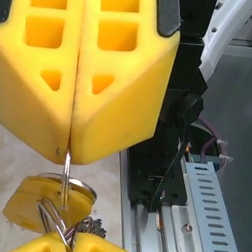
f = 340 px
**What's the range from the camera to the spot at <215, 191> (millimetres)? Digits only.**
463

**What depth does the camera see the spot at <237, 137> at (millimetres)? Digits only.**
542

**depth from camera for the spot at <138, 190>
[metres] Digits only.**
0.431

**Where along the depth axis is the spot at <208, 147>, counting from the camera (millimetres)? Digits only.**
518

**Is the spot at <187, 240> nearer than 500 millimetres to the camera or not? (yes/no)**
Yes

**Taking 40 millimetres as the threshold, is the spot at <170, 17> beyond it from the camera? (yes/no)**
Yes

